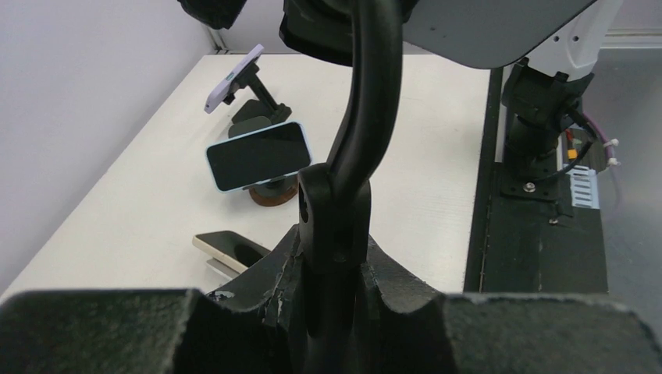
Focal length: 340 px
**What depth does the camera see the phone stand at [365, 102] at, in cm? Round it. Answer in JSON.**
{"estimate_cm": 8}

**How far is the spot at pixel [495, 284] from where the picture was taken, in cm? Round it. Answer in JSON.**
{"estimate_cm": 40}

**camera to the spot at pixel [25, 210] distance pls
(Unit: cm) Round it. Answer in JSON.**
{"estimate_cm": 58}

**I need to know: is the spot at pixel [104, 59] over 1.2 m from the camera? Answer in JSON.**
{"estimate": false}

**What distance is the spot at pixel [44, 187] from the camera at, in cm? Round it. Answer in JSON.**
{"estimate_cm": 60}

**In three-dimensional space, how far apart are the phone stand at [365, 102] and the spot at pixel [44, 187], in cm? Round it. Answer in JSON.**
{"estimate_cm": 74}

